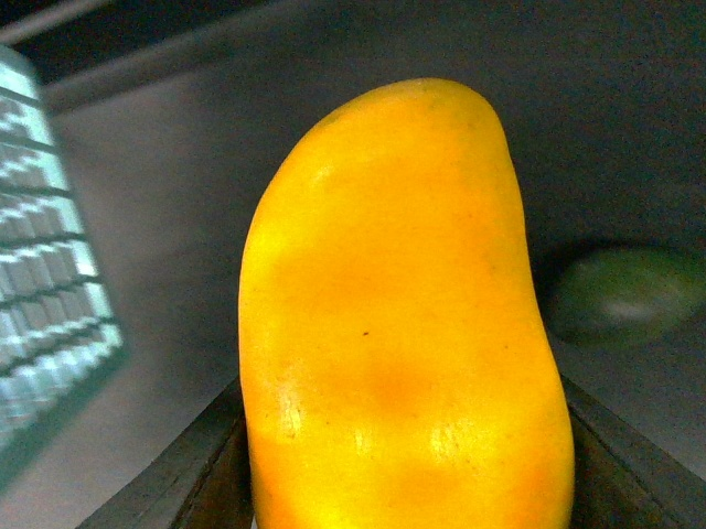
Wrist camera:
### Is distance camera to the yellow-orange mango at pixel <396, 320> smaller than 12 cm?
yep

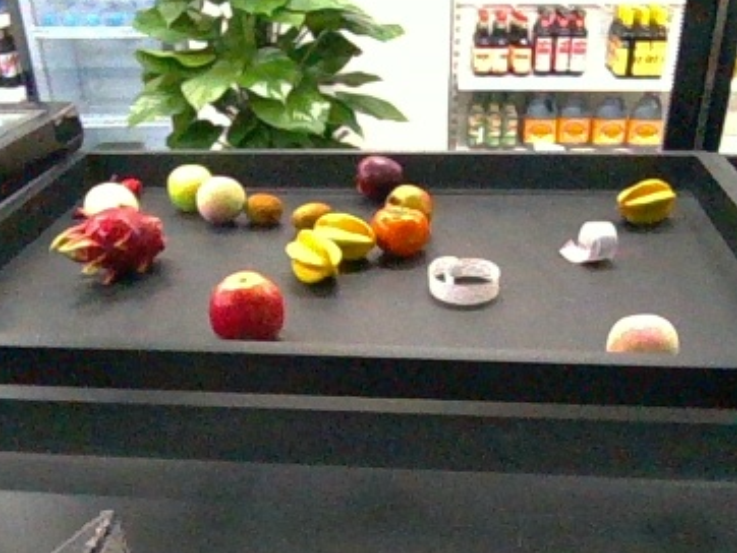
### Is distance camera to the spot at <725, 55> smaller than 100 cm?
nope

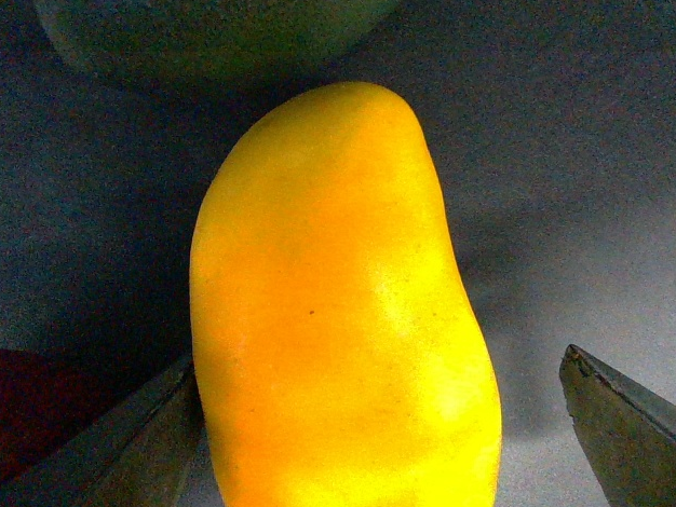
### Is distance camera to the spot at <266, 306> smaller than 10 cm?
yep

